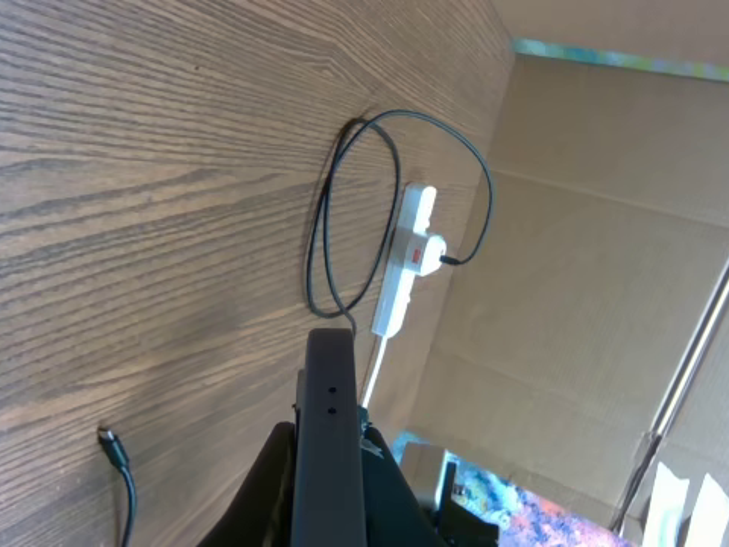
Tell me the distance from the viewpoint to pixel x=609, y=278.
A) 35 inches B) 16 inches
A) 35 inches
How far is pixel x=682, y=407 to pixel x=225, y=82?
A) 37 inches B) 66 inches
A) 37 inches
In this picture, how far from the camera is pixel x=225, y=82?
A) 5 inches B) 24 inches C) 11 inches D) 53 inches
C) 11 inches
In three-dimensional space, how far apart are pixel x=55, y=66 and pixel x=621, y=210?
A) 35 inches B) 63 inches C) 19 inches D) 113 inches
A) 35 inches
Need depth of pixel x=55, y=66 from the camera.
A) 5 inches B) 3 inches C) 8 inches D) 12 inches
C) 8 inches
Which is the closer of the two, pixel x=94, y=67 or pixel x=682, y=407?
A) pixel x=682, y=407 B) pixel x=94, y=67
B) pixel x=94, y=67
